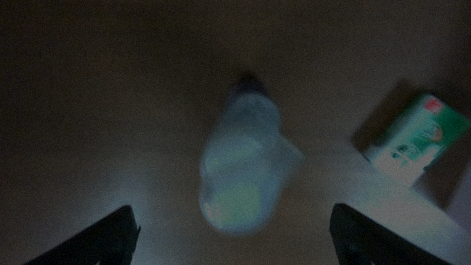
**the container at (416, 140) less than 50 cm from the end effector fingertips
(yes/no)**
yes

